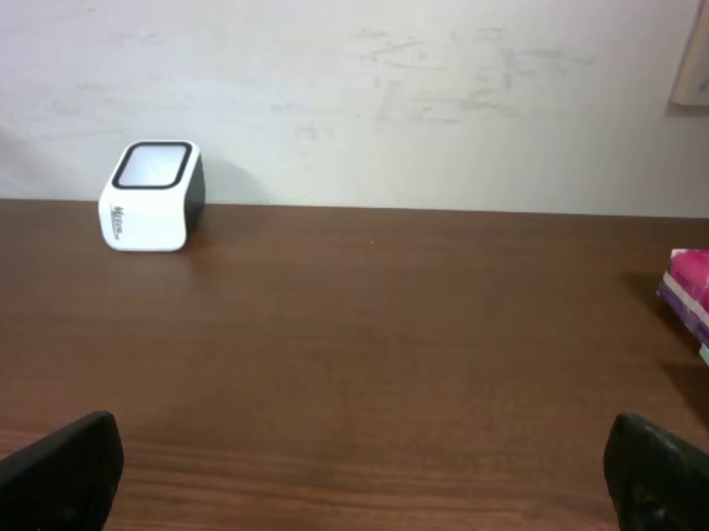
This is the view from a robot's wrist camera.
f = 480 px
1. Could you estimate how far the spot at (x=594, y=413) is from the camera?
32.9 cm
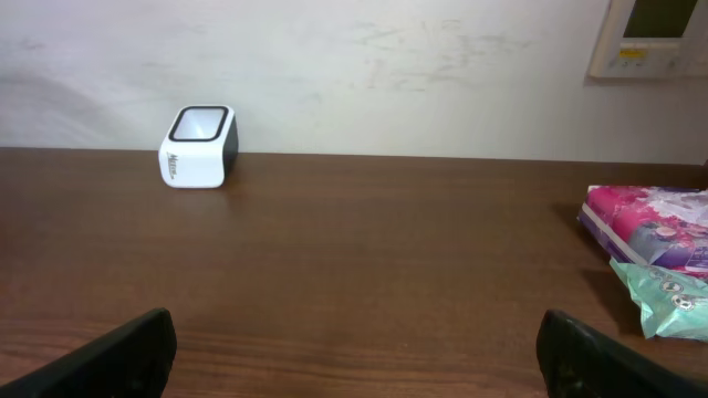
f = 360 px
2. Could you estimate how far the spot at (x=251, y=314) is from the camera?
32.1 cm
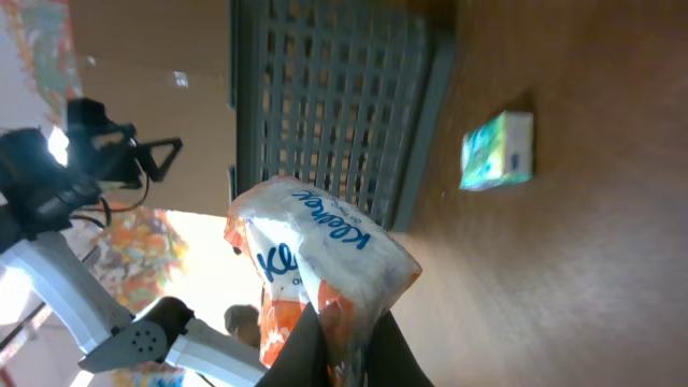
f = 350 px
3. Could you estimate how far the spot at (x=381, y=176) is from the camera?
52.4 cm
